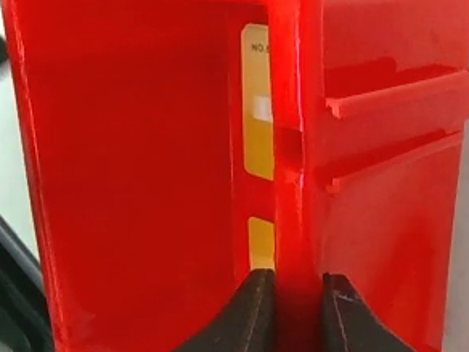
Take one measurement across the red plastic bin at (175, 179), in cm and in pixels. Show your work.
True size ≈ 13.0 cm
Edges: (43, 258), (449, 251)
Apparent size = √((449 − 43)² + (258 − 251)²) = 406 px
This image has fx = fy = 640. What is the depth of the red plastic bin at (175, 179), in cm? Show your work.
Distance from the camera = focal length × true size / apparent size = 640 × 13.0 / 406 = 20.5 cm
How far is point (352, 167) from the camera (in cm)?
13.3
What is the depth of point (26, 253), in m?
0.37
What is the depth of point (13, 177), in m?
0.35
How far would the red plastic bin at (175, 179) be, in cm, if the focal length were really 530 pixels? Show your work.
Distance from the camera = focal length × true size / apparent size = 530 × 13.0 / 406 = 17.0 cm
